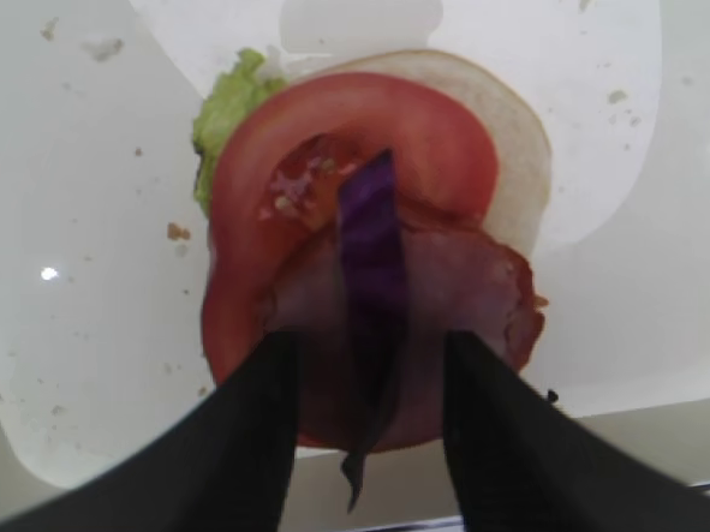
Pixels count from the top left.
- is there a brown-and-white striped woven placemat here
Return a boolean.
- false
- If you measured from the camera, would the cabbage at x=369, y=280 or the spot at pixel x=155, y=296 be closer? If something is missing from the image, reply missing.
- the cabbage at x=369, y=280
